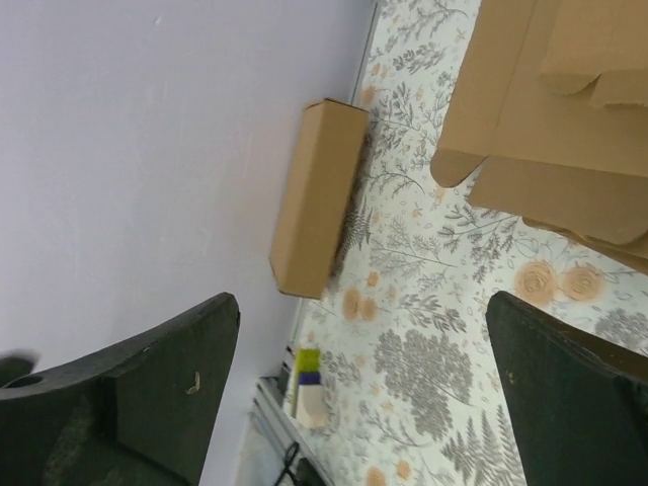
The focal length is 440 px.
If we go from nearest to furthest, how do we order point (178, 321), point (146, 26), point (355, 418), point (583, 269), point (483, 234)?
point (178, 321)
point (583, 269)
point (483, 234)
point (355, 418)
point (146, 26)

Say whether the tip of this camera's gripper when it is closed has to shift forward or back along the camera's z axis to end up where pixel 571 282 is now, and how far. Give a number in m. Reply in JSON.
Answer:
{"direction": "forward", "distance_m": 0.177}

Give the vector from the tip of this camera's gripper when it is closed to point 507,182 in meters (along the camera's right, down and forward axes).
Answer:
(0.146, -0.072, 0.218)

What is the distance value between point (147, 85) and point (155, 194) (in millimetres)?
152

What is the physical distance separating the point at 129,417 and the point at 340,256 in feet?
1.816

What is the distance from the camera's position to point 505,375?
0.417 feet

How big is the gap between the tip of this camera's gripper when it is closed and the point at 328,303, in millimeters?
502

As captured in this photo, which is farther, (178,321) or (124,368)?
(178,321)

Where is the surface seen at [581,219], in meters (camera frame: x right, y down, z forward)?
(0.181, -0.017, 0.291)

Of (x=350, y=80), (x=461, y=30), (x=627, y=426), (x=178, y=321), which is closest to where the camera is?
(x=627, y=426)

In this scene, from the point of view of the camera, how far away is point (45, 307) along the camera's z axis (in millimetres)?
642

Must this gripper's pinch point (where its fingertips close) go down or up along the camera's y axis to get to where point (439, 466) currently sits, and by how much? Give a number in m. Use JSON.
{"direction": "down", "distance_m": 0.197}

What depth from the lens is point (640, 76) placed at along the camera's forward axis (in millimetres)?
284

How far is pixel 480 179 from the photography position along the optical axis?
394mm

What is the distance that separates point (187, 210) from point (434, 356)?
0.440 metres

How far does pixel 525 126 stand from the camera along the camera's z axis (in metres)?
0.375

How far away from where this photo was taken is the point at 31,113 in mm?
581

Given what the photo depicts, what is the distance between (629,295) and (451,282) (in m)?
0.172

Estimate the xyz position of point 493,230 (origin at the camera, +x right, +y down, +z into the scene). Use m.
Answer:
(0.160, -0.012, 0.400)

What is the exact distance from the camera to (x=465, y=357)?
406 millimetres

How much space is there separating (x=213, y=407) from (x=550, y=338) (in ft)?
0.306

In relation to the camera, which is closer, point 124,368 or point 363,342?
point 124,368

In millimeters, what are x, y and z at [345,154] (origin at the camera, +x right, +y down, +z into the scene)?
(30, -116, 578)

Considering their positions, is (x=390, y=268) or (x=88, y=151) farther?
(x=88, y=151)

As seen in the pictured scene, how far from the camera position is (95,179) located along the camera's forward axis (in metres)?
0.629

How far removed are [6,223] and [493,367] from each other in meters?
0.615

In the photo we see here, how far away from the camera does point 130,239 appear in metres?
0.666
